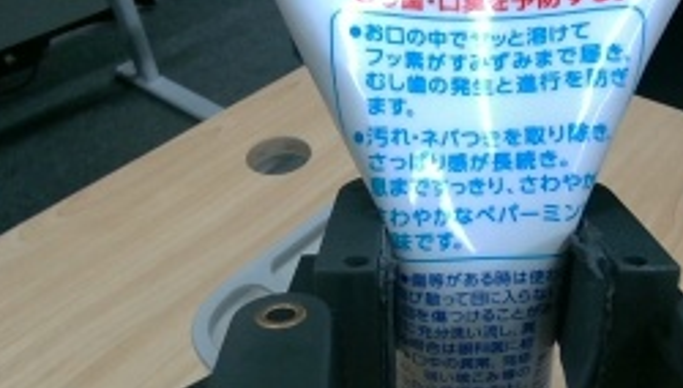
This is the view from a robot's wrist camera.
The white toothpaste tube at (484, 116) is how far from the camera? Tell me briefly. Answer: About 0.09 metres.
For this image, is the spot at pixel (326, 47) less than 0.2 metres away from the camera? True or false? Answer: True.
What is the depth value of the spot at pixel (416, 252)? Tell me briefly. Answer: About 0.09 metres from the camera.
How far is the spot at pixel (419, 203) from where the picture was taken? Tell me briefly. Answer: Maybe 0.09 metres.
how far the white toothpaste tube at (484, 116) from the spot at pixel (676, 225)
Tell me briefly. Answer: roughly 0.36 metres
